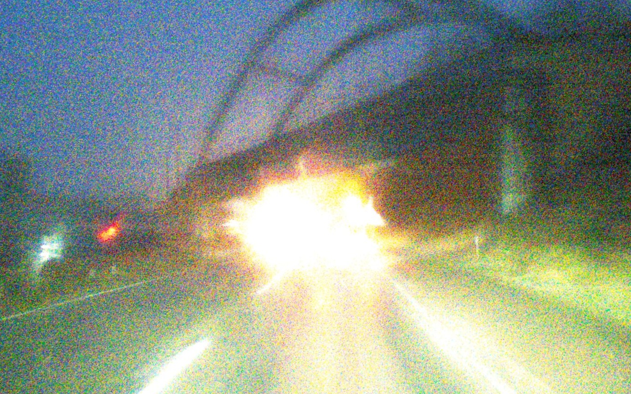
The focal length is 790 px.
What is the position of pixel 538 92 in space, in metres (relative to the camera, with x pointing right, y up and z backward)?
(8.17, 3.66, -28.73)

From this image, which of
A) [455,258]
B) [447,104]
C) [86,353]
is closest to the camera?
[86,353]

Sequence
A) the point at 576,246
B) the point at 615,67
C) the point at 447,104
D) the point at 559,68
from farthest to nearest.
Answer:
the point at 447,104 > the point at 559,68 > the point at 615,67 > the point at 576,246

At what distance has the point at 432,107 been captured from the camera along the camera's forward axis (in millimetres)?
35708

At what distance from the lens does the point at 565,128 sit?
28.7 metres

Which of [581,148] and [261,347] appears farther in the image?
[581,148]

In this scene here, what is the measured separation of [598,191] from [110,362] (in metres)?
12.6

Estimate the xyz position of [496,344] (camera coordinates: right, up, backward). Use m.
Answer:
(2.28, -1.78, -9.79)

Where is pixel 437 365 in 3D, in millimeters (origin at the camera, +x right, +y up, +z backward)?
(1404, -1847, -8950)

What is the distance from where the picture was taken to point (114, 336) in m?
11.4

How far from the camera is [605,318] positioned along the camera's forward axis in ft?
40.2

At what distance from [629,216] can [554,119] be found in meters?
14.1

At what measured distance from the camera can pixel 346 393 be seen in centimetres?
732

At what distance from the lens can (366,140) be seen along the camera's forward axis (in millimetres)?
45595

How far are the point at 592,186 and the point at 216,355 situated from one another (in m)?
11.8

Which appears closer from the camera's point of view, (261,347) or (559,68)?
(261,347)

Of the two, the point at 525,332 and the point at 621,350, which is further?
the point at 525,332

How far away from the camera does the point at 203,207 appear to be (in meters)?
72.3

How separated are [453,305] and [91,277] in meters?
10.4

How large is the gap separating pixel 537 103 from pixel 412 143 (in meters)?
18.2

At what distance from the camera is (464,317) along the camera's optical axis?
12899 millimetres

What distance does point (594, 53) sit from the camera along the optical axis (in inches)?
1055

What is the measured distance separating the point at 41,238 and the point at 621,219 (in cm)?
1211
